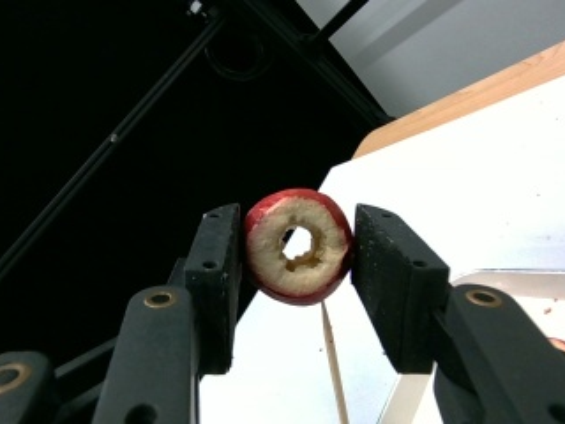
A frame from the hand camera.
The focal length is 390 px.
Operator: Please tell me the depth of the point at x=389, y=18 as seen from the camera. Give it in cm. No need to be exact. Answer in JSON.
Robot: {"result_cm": 151}
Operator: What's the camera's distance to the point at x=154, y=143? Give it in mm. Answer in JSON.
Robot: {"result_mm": 1237}
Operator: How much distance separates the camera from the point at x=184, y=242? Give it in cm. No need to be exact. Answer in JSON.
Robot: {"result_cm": 127}
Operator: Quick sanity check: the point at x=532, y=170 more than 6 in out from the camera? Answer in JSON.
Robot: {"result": true}
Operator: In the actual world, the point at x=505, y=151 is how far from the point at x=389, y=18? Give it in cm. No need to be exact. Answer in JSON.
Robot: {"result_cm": 139}
